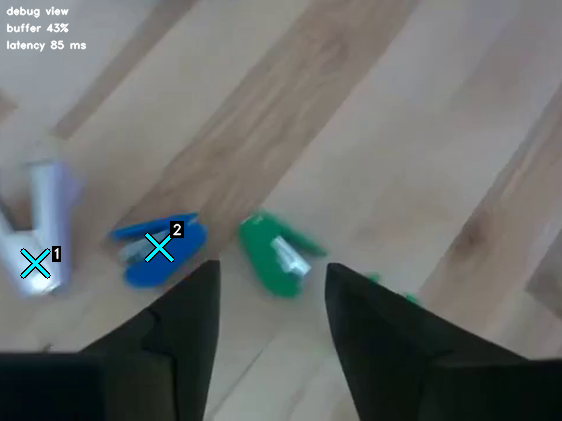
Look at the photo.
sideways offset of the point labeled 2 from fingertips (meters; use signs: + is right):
-0.044
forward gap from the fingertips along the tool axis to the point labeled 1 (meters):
0.047
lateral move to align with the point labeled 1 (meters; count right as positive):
-0.097
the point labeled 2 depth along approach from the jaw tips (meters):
0.050
